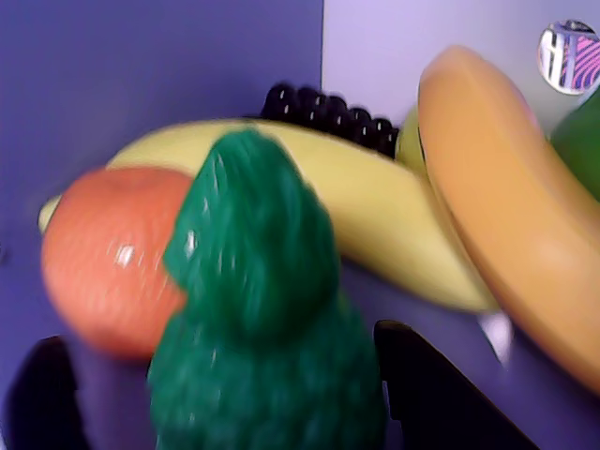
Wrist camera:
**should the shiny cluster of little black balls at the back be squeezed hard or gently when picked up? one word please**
gently

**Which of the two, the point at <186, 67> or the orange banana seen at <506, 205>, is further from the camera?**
Looks like the point at <186, 67>.

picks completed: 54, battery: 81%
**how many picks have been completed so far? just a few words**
54 picks

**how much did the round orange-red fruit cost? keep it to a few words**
can't tell from a photo

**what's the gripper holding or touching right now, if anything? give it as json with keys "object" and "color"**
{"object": "bumpy toy, maybe a pineapple or other produce", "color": "green"}

